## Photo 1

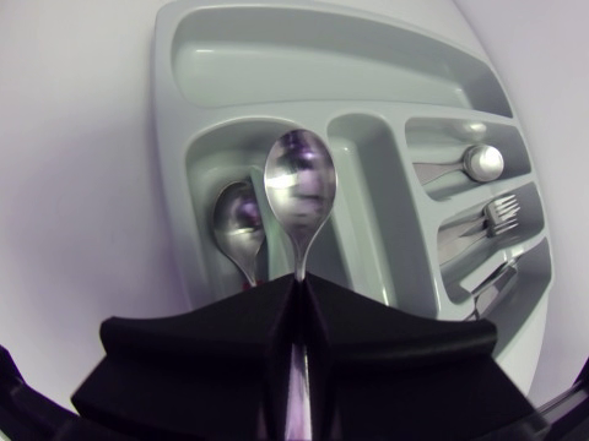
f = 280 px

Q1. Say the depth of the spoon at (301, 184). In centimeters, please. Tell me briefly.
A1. 9.9 centimetres from the camera.

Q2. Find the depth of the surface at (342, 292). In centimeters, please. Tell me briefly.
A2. Close to 7.6 centimetres.

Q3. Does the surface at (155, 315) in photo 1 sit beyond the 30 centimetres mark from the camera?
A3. no

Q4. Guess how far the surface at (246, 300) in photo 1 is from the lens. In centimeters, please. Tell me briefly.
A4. About 7.1 centimetres from the camera.

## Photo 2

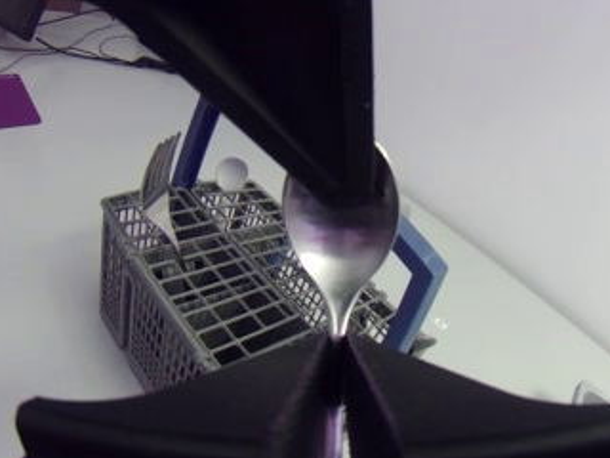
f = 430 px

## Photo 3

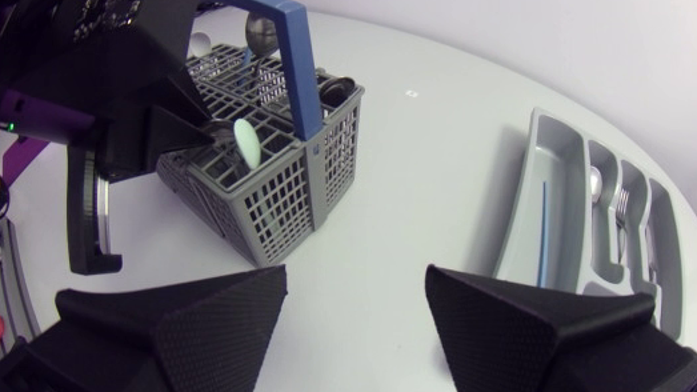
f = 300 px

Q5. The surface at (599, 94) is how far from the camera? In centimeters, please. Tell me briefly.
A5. About 46.6 centimetres from the camera.

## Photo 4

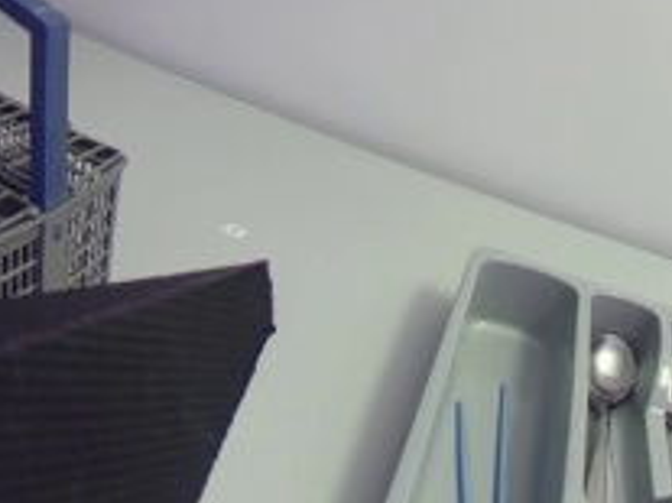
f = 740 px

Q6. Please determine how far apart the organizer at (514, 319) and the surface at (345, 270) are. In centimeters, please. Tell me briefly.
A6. roughly 13.8 centimetres

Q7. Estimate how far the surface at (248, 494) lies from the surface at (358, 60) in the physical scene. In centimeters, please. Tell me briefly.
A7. approx 54.8 centimetres

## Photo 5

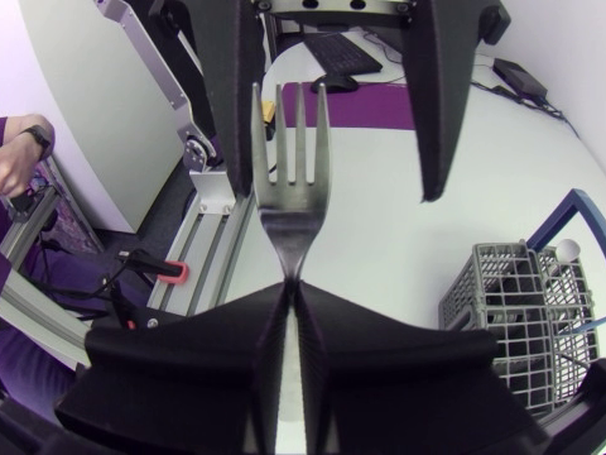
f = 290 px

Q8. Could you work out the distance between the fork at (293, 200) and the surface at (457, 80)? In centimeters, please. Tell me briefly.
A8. It's about 6.8 centimetres.

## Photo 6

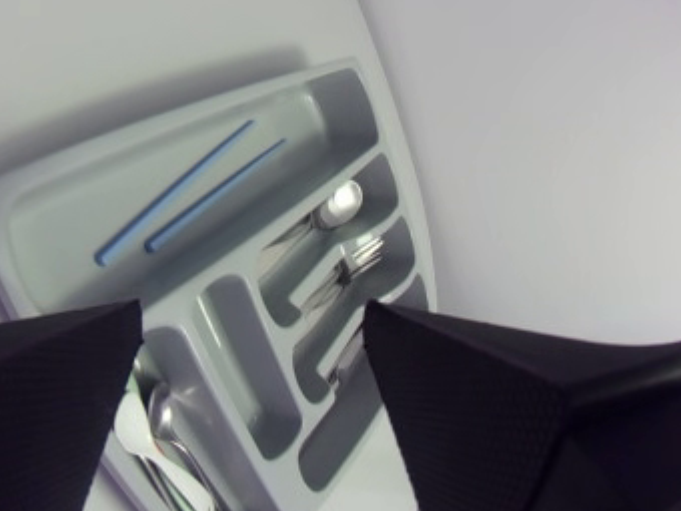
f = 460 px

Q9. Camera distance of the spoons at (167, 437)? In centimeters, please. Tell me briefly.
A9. Around 23.6 centimetres.

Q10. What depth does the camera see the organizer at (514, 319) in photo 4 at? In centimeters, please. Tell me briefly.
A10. I'd estimate 55.4 centimetres.

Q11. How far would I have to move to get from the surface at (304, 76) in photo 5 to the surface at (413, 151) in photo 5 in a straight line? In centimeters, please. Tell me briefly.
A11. 45.4 centimetres

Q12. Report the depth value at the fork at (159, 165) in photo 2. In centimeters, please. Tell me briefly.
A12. 24.4 centimetres or so.

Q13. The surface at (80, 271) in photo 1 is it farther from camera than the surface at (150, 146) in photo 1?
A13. no

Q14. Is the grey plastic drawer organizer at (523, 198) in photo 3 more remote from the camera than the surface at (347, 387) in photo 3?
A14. yes

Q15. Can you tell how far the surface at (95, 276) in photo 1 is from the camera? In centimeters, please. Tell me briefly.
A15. Around 11.0 centimetres.

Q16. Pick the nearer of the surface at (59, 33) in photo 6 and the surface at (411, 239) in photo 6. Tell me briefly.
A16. Closer: the surface at (59, 33) in photo 6

